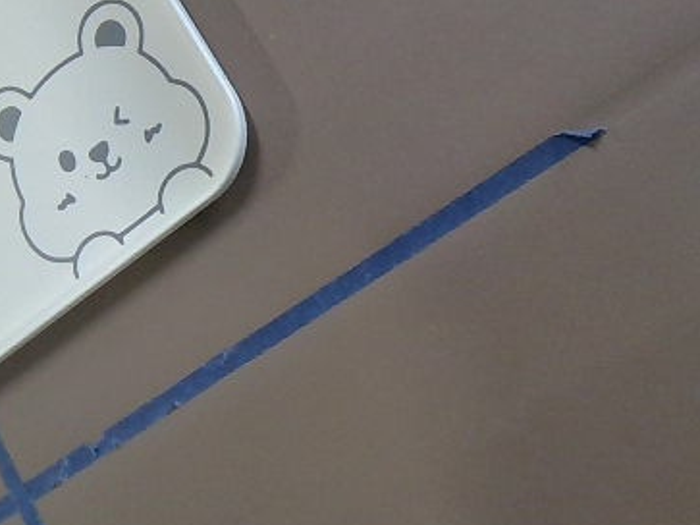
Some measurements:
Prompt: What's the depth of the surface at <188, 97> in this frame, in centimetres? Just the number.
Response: 39.6

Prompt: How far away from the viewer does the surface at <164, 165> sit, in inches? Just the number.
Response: 15.9

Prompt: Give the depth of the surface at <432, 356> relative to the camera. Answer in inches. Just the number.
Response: 14.3

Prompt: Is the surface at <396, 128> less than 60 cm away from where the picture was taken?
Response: Yes

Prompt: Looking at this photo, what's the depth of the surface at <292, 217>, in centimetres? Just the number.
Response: 38.3

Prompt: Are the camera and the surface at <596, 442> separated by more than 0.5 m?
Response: No

